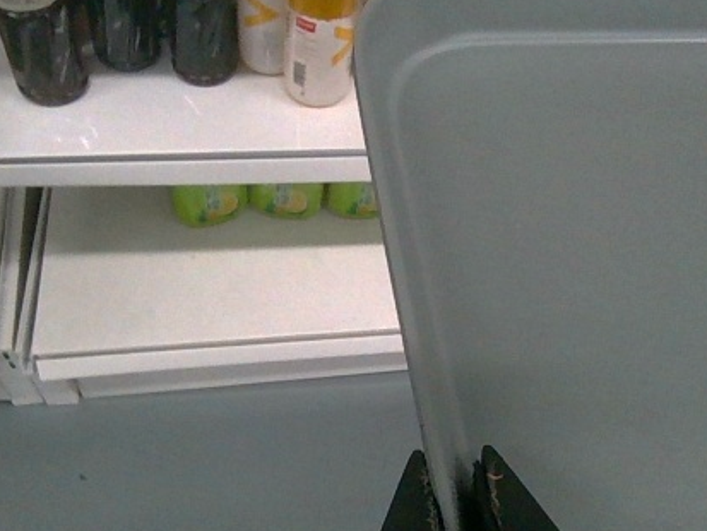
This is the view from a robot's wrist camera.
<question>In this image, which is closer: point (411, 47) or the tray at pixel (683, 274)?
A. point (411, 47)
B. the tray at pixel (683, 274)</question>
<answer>B</answer>
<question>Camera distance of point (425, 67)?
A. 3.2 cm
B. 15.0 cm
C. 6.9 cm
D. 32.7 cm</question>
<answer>B</answer>
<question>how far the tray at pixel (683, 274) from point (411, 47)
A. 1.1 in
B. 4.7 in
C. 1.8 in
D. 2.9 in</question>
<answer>D</answer>
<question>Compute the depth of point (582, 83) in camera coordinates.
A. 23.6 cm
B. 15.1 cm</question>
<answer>B</answer>
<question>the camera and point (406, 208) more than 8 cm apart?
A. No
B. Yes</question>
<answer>B</answer>
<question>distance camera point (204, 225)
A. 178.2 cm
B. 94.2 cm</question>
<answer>B</answer>
